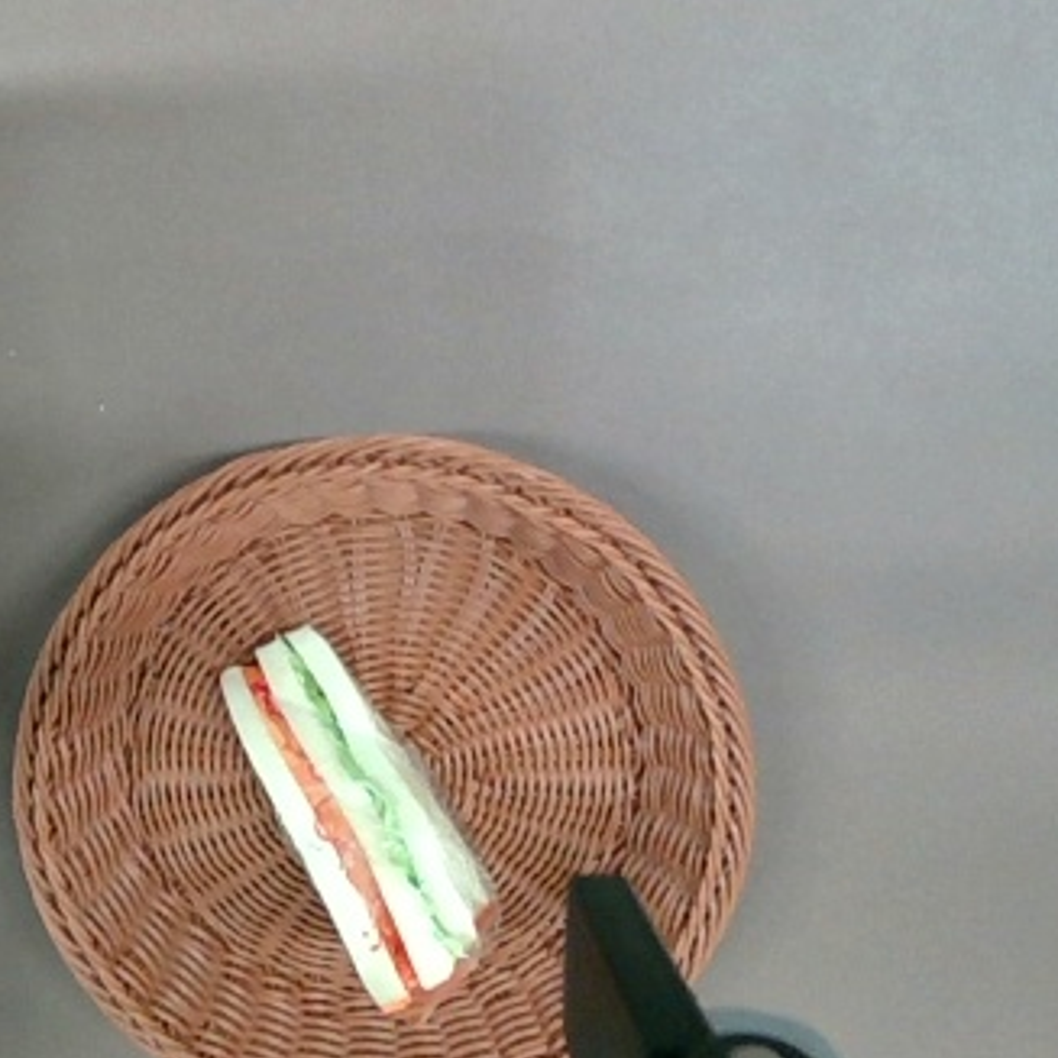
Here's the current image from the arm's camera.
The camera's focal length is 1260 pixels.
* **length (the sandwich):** 15.0 cm
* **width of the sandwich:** 5.8 cm
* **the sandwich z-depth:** 44.5 cm
